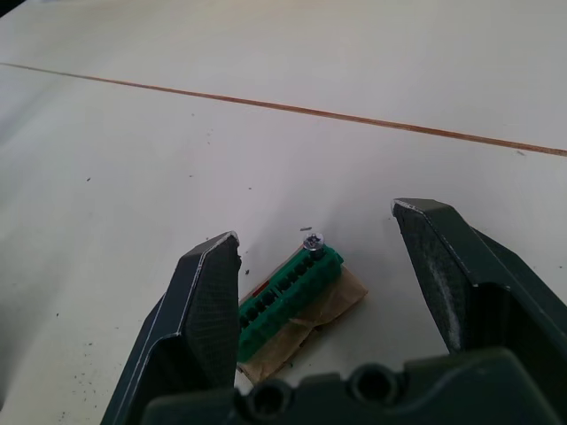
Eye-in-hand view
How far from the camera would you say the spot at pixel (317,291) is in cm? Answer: The camera's distance to the spot at pixel (317,291) comes out to 10.8 cm.
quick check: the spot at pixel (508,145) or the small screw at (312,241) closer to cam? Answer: For the spot at pixel (508,145) versus the small screw at (312,241), closer to the camera is the small screw at (312,241).
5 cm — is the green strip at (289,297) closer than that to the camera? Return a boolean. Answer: false
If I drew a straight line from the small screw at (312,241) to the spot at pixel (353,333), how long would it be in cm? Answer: The Euclidean distance from the small screw at (312,241) to the spot at pixel (353,333) measures 3.1 cm.
